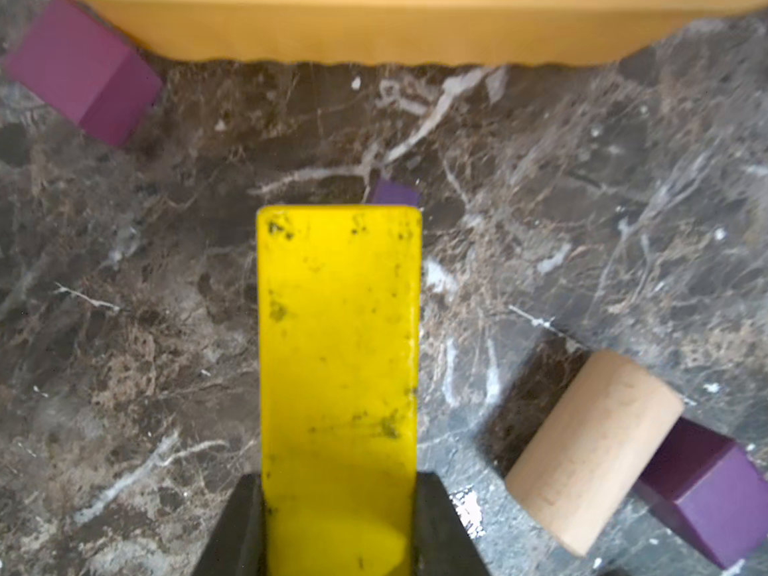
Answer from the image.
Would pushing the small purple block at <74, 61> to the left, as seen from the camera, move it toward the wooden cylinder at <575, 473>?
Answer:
No.
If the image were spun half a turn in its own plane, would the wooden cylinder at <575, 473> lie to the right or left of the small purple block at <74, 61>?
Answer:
Left.
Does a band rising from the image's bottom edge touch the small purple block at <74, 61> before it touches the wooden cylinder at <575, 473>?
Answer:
No.
